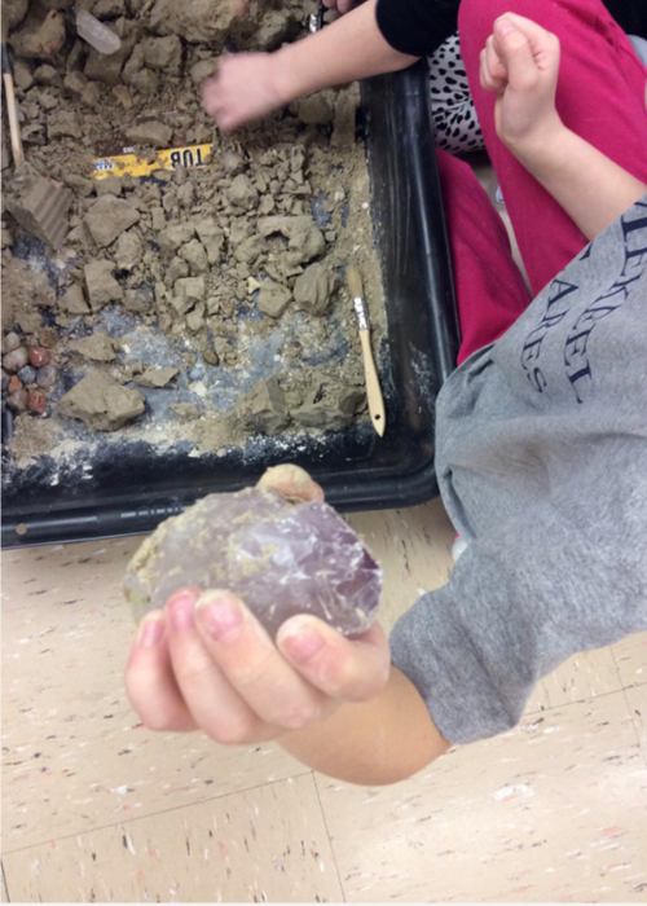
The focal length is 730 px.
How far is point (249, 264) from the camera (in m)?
0.581
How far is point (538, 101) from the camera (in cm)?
43.9
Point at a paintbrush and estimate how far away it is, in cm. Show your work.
Position in the image: (366, 352)
Endpoints: (352, 265), (382, 436)
Size in pixels = sqrt((382 - 352)^2 + (436 - 265)^2) = 174 px
Actual size: about 13.2 cm
Distance from the camera = focal length * actual size / size in pixels = 730 * 13.2 / 174 = 55.4 cm
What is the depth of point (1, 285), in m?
0.574
